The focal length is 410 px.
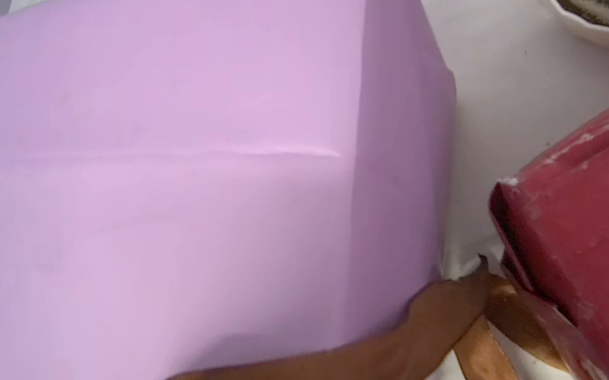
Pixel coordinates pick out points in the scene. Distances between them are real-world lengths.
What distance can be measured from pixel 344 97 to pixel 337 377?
61 millimetres

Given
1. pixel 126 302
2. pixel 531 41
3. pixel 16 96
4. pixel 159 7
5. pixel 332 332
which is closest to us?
pixel 332 332

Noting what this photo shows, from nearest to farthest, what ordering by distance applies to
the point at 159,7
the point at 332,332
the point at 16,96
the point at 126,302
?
the point at 332,332 → the point at 126,302 → the point at 159,7 → the point at 16,96

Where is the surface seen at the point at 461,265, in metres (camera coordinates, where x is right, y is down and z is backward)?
(0.080, 0.036, -0.205)

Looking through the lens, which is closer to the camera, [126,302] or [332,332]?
[332,332]

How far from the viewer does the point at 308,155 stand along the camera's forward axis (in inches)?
4.05

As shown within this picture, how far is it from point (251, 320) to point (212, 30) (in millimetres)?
81

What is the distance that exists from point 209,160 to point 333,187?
0.04 metres

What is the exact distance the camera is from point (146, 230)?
12.3cm

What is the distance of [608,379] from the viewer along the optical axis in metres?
0.11

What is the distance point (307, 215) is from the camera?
0.10m

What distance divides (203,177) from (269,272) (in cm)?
3.3

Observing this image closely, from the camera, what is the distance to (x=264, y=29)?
118 mm

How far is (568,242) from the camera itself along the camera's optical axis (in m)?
0.12

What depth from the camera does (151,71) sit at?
0.452 ft

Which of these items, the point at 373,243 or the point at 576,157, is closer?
the point at 373,243

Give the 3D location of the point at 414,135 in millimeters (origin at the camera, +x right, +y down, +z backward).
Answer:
(37, -17, -138)

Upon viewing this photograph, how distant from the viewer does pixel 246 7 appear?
0.12 m

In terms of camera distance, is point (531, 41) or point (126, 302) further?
point (531, 41)

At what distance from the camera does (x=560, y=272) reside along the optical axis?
120 mm

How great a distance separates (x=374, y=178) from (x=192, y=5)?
0.08 m

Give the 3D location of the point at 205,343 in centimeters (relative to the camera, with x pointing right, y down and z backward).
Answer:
(-2.5, 3.6, -10.5)

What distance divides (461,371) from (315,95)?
0.15 m
